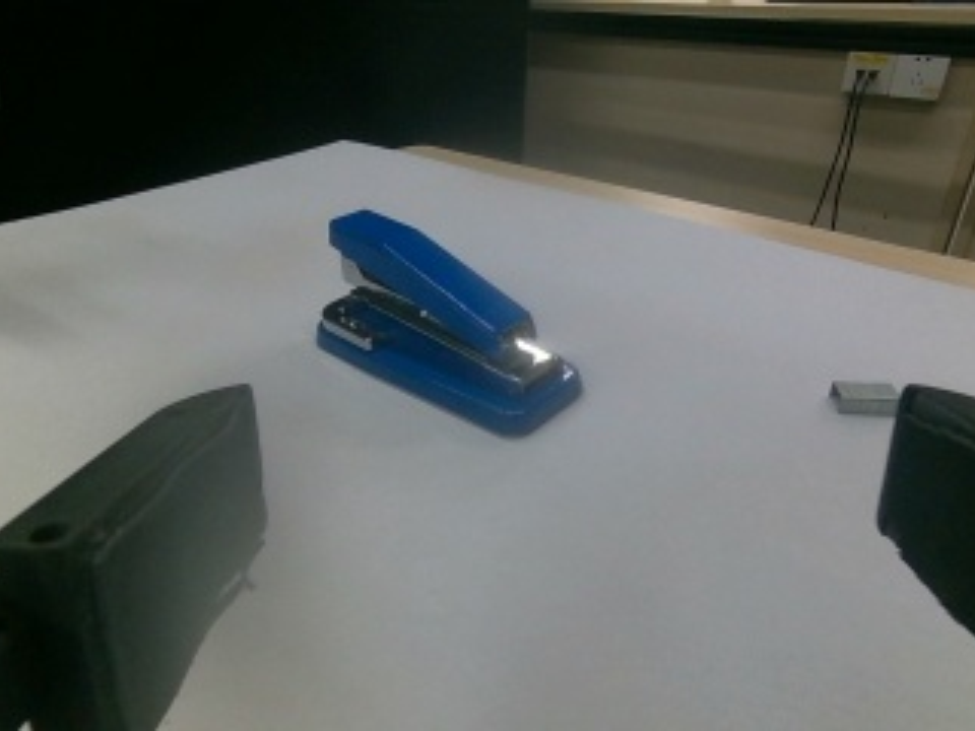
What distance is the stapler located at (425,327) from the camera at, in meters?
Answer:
0.291m.
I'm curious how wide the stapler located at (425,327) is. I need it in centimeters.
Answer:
5.7cm.
